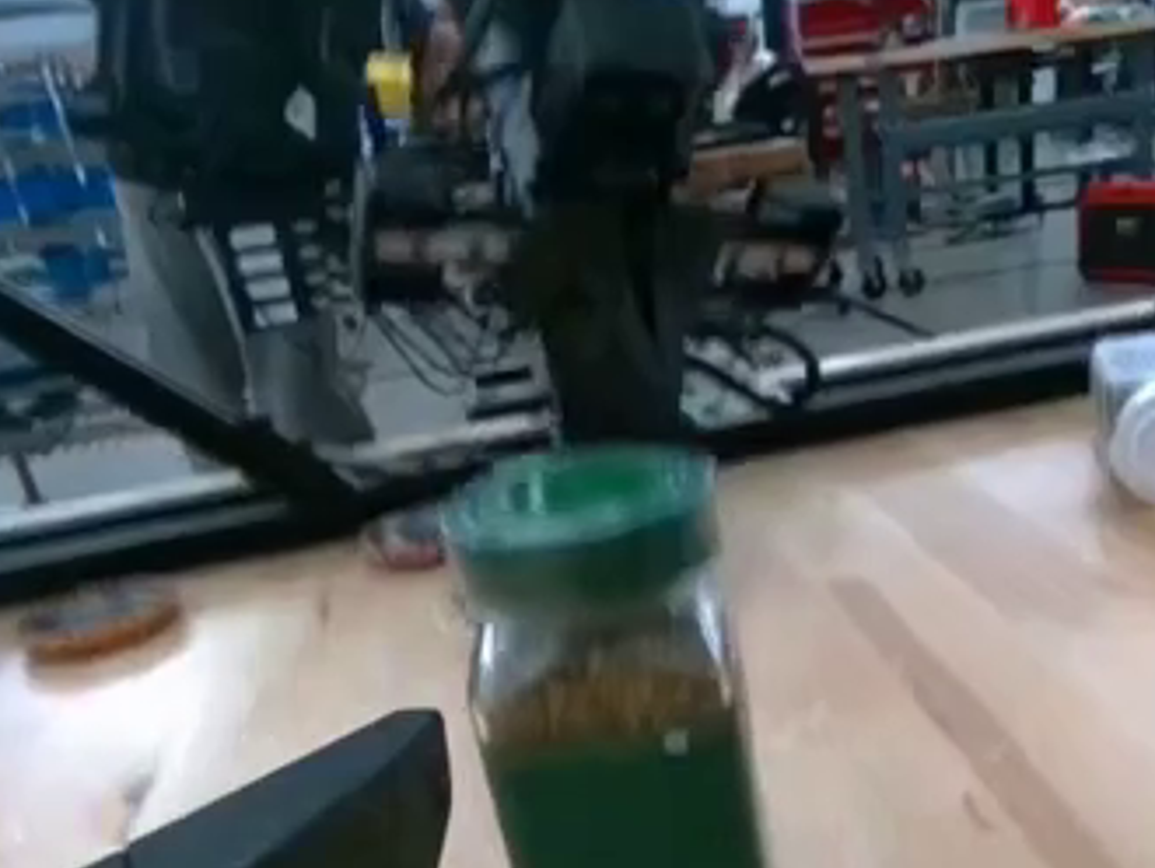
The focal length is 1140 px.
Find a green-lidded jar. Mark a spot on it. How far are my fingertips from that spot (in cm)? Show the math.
Where the fingertips would meet: pixel (848, 769), depth ≈ 10.9 cm
Green-lidded jar: pixel (610, 691), depth ≈ 17.5 cm
Ahead = object depth - fingertip depth = 17.5 - 10.9 = 6.6 cm
Right of the fingertips ≈ -3.0 cm
Down from the fingertips ≈ -0.1 cm
Distance = √(ahead² + right² + down²) = √(6.6² + (-3.0)² + (-0.1)²) = 7.3 cm
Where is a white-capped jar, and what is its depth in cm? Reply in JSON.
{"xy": [1153, 383], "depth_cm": 42.5}
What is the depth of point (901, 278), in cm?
467.0
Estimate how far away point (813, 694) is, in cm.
33.2
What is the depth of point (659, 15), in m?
0.377
